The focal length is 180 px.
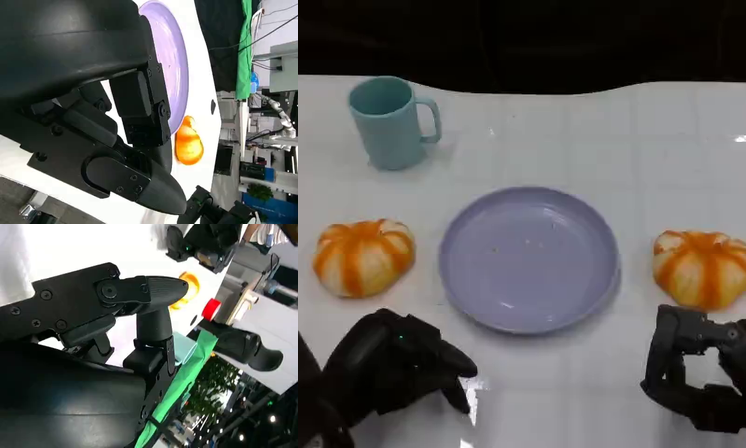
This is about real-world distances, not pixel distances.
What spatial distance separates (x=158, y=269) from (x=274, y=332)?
2.54 metres

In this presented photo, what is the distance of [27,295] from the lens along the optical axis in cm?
16.0

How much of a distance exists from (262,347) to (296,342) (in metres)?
1.12

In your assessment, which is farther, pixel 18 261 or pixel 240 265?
pixel 240 265

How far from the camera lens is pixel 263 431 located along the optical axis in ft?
13.74

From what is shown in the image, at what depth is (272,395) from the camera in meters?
4.26

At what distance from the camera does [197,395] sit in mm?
4032

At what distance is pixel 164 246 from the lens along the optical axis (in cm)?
29.4

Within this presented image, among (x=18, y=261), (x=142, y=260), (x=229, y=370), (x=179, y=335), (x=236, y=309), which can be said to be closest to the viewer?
(x=18, y=261)

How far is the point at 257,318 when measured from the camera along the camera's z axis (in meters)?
2.36

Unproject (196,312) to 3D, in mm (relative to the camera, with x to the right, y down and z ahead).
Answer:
(196, -103, 753)

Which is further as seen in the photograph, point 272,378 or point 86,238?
point 272,378

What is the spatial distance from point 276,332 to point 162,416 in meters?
2.14

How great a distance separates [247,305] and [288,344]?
0.78m

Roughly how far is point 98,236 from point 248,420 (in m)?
5.36

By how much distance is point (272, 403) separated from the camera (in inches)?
167.63

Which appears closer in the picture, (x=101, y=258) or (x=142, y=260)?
(x=101, y=258)

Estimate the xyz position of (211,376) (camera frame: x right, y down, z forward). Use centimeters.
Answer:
(136.6, 86.2, 402.0)

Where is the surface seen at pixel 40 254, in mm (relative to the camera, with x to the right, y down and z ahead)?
(-90, -70, 150)

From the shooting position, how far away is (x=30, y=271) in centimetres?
15.1

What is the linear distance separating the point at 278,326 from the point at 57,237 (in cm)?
271.2

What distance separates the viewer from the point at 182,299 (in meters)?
0.42

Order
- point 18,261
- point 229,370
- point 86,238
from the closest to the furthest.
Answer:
point 18,261 < point 86,238 < point 229,370
